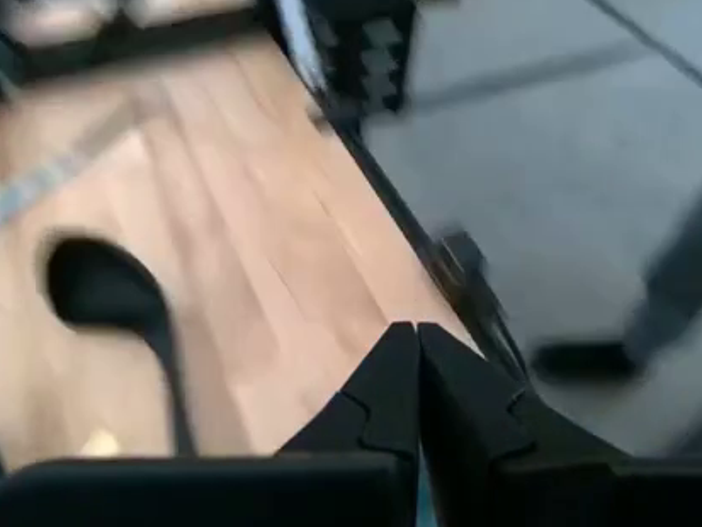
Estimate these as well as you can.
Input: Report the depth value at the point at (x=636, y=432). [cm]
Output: 126.6
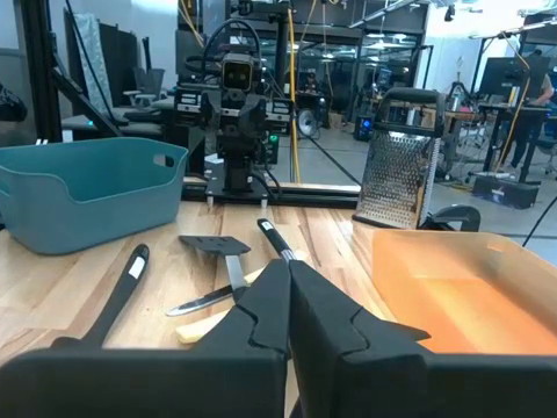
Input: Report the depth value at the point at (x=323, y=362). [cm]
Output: 7.0
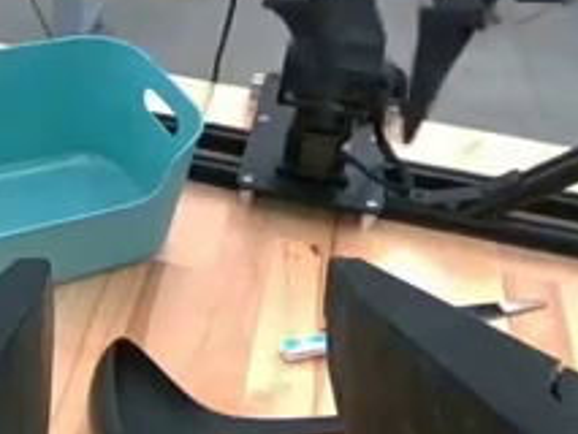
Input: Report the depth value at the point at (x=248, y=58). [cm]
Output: 289.7
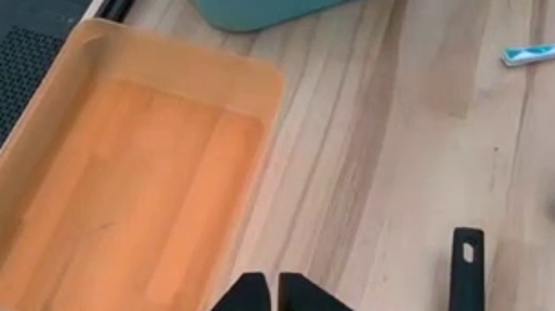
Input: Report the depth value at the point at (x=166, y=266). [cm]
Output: 46.1
